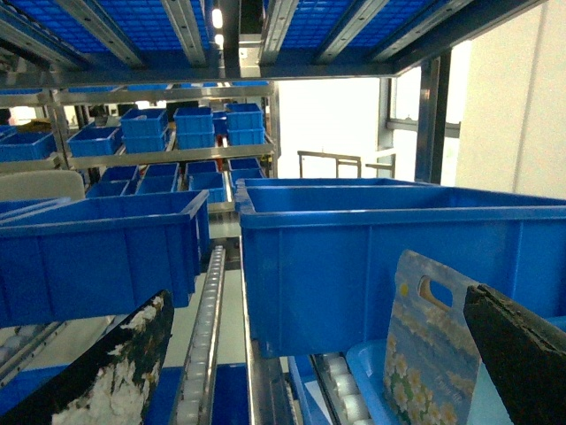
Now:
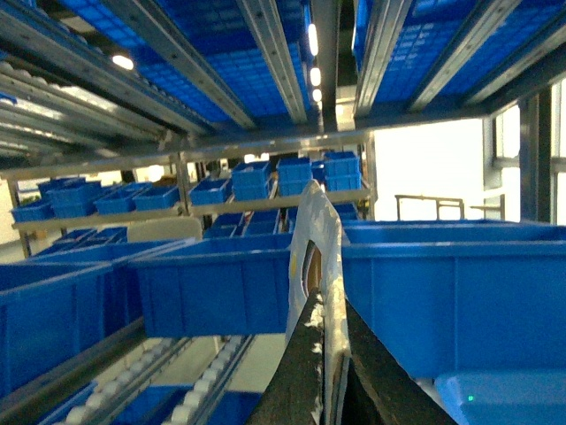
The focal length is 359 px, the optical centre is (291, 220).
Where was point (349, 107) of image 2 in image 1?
[254, 51]
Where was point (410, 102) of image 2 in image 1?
[319, 51]
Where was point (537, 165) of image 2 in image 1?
[433, 128]
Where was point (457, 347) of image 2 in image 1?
[366, 318]
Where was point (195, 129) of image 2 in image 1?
[60, 60]
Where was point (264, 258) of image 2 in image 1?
[154, 224]
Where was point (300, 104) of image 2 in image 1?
[196, 40]
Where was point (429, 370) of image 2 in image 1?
[338, 344]
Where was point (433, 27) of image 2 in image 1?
out of view
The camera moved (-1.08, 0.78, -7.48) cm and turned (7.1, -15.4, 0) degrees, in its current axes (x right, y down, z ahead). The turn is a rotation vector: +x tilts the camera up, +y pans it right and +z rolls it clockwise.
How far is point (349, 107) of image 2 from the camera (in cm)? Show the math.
Same point in image 1: (254, 51)
Lens distortion: small
With the camera's turn undone = (254, 51) rotated by (-7.1, 15.4, 0) degrees = (351, 102)
Shift in y = 102 − 107 = -5 px, too small to triangulate
Depth by eye ≈ 100.6 cm
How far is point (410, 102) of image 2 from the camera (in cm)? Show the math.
Same point in image 1: (319, 51)
Lens distortion: small
With the camera's turn undone = (319, 51) rotated by (-7.1, 15.4, 0) degrees = (417, 95)
Shift in x = 417 − 410 = 7 px, too small to triangulate
Depth by eye ≈ 92.7 cm
